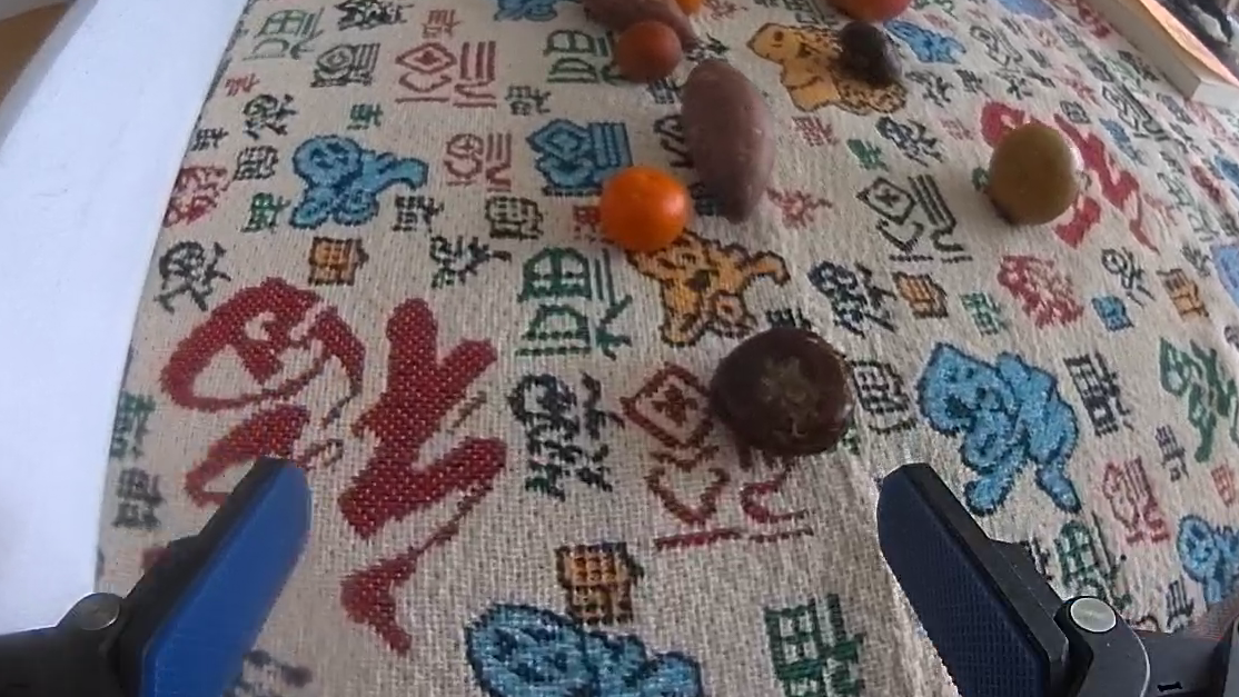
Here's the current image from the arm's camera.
For the orange at pixel x=645, y=208, the width is 34 millimeters.
The z-distance from the camera to the orange at pixel x=645, y=208 is 239 millimeters.
In this image, the depth of the sweet potato at pixel x=725, y=135 is roughly 257 millimeters.
Side to side, the width of the sweet potato at pixel x=725, y=135 is about 34 millimeters.
A string stretched from the orange at pixel x=645, y=208 to the sweet potato at pixel x=725, y=135 would measure 48 millimeters.
